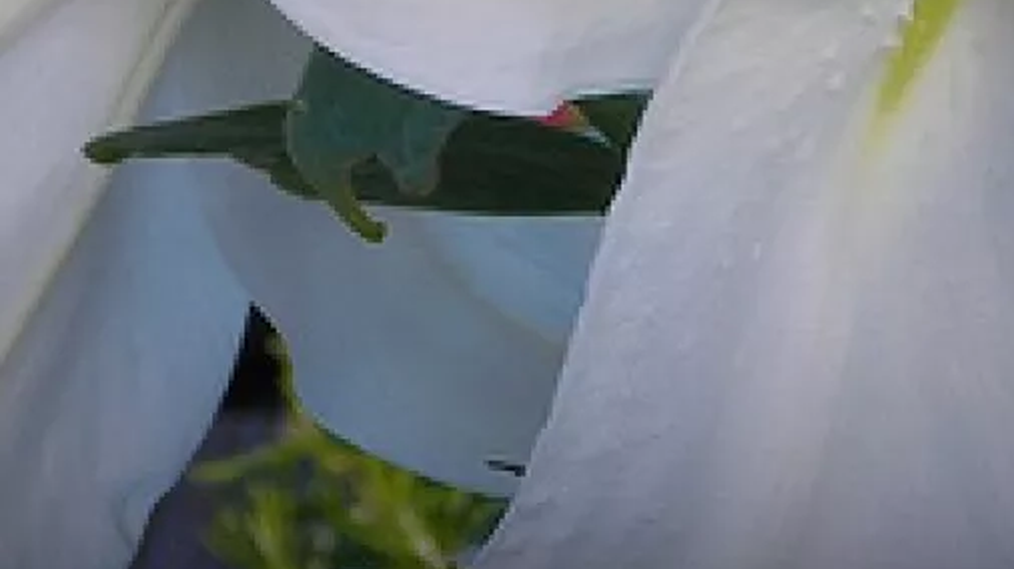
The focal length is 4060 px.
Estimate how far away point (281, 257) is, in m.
0.270
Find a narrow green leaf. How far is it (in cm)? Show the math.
Pixel: (361, 183)
Edges: (93, 139), (618, 179)
Size in pixels = √((618 - 93)² + (179 - 139)²) = 527 px
Actual size ≈ 3.4 cm
Depth = focal length × actual size / size in pixels = 4060 × 3.4 / 527 = 26.2 cm
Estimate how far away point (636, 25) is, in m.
0.222
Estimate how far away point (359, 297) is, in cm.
27.3
